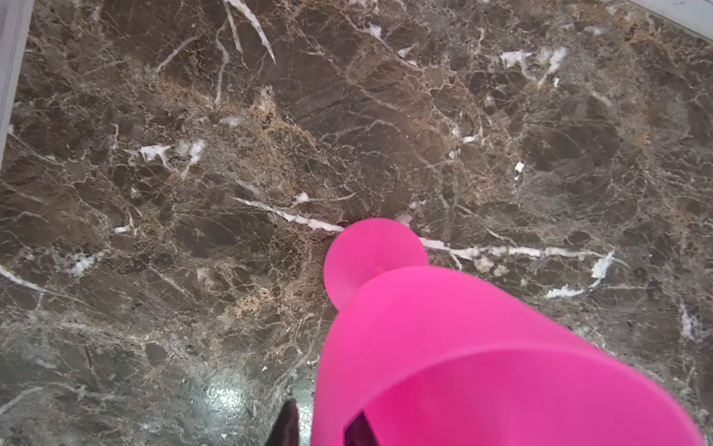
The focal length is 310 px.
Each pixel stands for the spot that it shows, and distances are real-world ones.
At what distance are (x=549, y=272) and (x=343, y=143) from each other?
0.581ft

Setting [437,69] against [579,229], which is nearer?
[437,69]

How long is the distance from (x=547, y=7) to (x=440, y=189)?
0.129 m

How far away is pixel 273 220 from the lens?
21.4cm

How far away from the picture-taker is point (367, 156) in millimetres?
220

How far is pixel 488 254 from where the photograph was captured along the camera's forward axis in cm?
24.0

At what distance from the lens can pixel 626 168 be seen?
249 millimetres

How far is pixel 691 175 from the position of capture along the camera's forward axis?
0.256 meters

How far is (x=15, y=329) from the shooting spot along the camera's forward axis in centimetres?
19.4

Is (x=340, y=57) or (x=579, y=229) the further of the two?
(x=579, y=229)

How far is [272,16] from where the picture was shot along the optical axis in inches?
7.97

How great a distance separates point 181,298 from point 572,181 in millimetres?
291

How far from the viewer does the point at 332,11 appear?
208 mm

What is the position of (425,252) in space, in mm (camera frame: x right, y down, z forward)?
(48, 20, 228)

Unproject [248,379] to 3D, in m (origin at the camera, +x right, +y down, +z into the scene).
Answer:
(-0.082, 0.110, 0.223)

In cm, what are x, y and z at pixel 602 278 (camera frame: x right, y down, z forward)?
(18.2, 4.0, 25.5)

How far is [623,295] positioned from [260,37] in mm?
316

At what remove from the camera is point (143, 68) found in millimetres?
193

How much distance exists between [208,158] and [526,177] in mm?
222

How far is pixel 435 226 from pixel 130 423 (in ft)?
0.876
